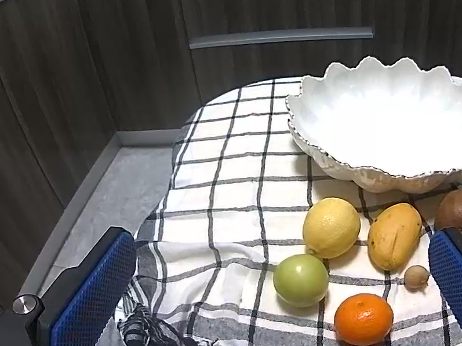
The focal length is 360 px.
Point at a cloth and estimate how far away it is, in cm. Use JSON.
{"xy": [243, 190], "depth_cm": 43.7}
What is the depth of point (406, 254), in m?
0.31
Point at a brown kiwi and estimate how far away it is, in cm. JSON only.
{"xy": [461, 211], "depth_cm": 31.6}
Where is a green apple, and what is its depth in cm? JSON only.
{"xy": [301, 280], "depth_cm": 27.8}
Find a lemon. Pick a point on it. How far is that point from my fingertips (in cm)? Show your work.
Where the fingertips would meet: pixel (281, 221), depth ≈ 13.1 cm
Lemon: pixel (333, 222), depth ≈ 32.4 cm
Ahead = object depth − fingertip depth = 32.4 − 13.1 = 19.3 cm
Right of the fingertips ≈ 4.8 cm
Down from the fingertips ≈ 5.3 cm
Straight-line distance = √(ahead² + right² + down²) = √(19.3² + 4.8² + 5.3²) = 20.6 cm
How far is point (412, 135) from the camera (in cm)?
49.6
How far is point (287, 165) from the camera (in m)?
0.47
